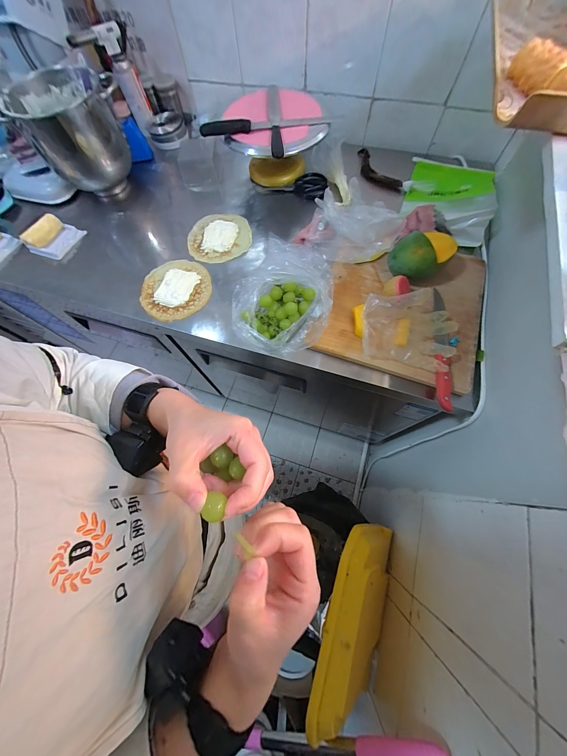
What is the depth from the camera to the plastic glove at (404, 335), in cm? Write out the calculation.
Edges: (362, 330), (457, 330)
Real size across the view ≈ 18.7 cm
Size in the image = 457 - 362 = 95 px
Focal length ≈ 260 px
Depth = focal length * real size / size in the image = 260 * 18.7 / 95 = 51.2 cm
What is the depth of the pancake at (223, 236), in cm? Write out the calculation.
Edges: (187, 240), (252, 240)
Real size across the view ≈ 17.8 cm
Size in the image = 252 - 187 = 65 px
Depth = focal length * real size / size in the image = 260 * 17.8 / 65 = 71.2 cm
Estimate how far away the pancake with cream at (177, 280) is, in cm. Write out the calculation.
Edges: (140, 291), (212, 291)
Real size across the view ≈ 17.9 cm
Size in the image = 212 - 140 = 72 px
Depth = focal length * real size / size in the image = 260 * 17.9 / 72 = 64.6 cm
